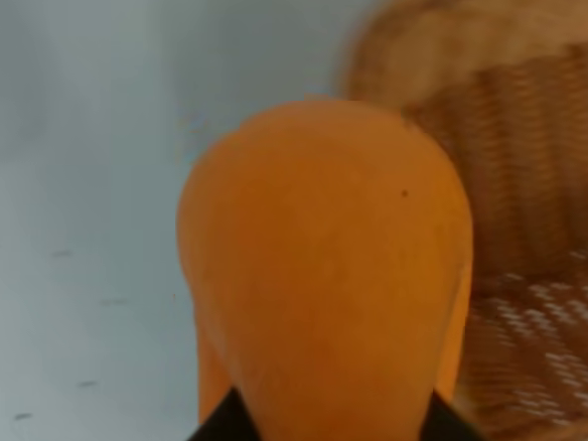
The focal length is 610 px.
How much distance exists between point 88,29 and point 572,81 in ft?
0.76

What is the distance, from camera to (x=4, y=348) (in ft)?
1.01

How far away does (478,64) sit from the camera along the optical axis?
290 millimetres

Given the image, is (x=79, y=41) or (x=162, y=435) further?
(x=162, y=435)

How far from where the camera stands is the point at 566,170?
30.8 centimetres

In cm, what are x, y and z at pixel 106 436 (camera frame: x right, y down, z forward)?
(-9.6, 11.1, 32.0)

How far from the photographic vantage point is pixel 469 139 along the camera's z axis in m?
0.30

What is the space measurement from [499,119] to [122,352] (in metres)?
0.22

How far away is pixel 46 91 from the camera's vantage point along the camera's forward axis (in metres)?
0.29

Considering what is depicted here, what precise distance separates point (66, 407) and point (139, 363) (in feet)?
0.14

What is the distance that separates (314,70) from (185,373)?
0.17 meters

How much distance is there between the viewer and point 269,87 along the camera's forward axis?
297mm

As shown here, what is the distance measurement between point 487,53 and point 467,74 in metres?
0.01

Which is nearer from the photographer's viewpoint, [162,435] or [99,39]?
[99,39]

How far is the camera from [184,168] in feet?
0.98

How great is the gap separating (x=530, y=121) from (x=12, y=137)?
247 mm

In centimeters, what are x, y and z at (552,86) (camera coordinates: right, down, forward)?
(12.6, -6.5, 29.6)

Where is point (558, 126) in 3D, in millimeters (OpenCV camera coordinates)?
(131, -47, 302)

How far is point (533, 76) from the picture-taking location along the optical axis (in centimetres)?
29.4

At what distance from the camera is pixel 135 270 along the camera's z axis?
0.31m

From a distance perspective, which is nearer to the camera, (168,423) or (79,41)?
(79,41)
